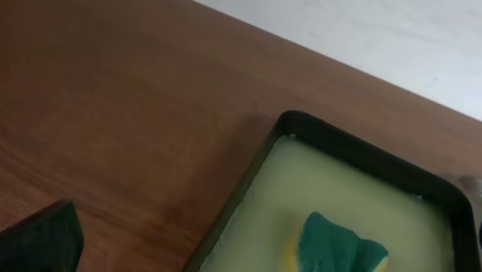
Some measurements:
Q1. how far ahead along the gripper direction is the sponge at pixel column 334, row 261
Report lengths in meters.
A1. Around 0.129 m forward.

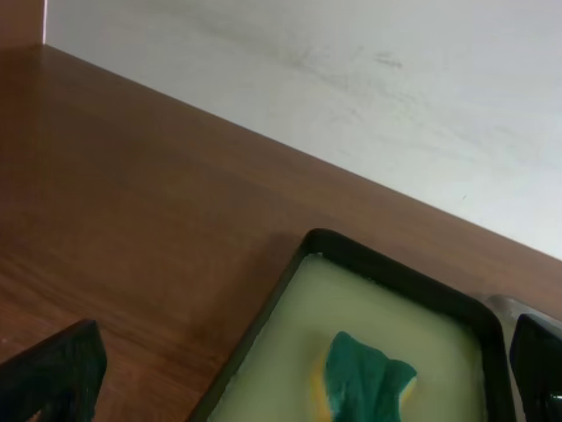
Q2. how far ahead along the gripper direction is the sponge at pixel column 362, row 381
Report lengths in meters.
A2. Around 0.129 m forward.

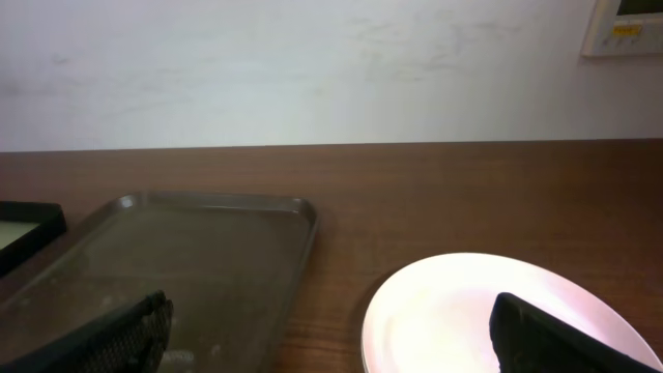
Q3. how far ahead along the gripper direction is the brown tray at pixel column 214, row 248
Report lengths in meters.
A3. Around 0.246 m forward.

